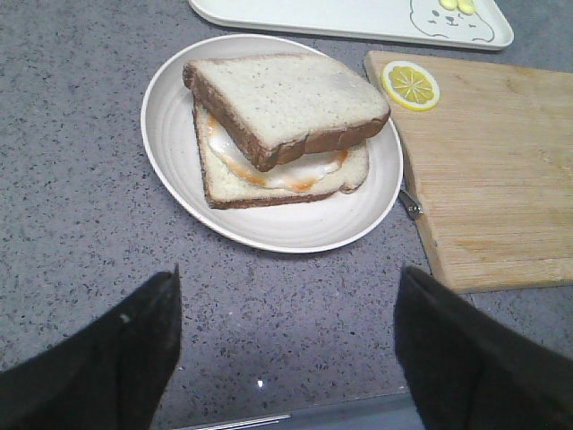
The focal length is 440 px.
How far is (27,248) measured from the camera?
25.7 cm

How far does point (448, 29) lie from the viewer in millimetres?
504

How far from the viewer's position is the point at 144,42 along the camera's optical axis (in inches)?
14.43

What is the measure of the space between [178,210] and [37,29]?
0.189 meters

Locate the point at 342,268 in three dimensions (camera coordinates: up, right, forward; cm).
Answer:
(-5.1, 3.9, 30.8)

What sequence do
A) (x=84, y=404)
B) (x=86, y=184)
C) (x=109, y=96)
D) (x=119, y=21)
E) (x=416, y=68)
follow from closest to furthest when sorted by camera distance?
(x=84, y=404) → (x=86, y=184) → (x=109, y=96) → (x=119, y=21) → (x=416, y=68)

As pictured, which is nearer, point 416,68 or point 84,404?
point 84,404

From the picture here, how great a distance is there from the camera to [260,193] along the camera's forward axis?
0.302m

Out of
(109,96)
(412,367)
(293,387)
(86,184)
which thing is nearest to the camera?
(412,367)

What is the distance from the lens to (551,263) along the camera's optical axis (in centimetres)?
35.1

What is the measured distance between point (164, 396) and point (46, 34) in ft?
0.923

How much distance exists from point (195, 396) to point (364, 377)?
0.103 metres

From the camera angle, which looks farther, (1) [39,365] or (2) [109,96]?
(2) [109,96]

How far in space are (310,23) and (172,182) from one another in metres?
0.242

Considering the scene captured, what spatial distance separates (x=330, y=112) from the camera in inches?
12.13

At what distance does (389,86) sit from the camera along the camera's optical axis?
0.398m

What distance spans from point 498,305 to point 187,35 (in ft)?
1.096

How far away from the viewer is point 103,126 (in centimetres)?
31.4

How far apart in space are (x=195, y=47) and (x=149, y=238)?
15.6cm

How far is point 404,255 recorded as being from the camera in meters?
0.329

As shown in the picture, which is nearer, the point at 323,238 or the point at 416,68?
the point at 323,238

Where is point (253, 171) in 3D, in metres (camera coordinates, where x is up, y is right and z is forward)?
(0.016, -0.023, 0.302)

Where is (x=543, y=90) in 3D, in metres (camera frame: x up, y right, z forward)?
(0.110, 0.271, 0.467)
